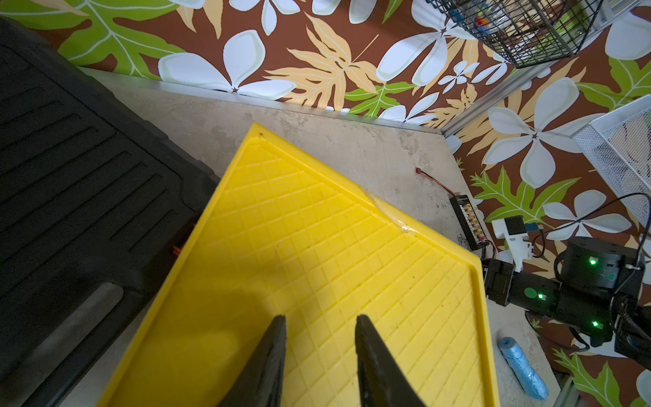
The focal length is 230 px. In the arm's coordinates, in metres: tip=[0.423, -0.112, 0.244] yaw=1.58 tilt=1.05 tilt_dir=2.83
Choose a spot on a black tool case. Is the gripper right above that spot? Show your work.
Black tool case: pixel (70, 176)
Where the gripper would land: (310, 329)
Error right in the image ≈ -0.163 m
Error up in the image ≈ 0.109 m
Image right, in the arm's axes = (cos(yaw), sin(yaw)) = (cos(1.58), sin(1.58)) = (-0.009, 1.000)
Image up, in the arm's axes = (-sin(yaw), cos(yaw)) = (-1.000, -0.009)
Move = error right * image right + error up * image up = -0.163 * (-0.009, 1.000) + 0.109 * (-1.000, -0.009) = (-0.108, -0.164) m
Goal = tip + move = (0.423, -0.112) + (-0.108, -0.164) = (0.315, -0.276) m
Length of the move = sqrt((-0.108)^2 + (-0.164)^2) = 0.196 m
Lined up (within 0.02 m)? 0.196 >= 0.02, so no
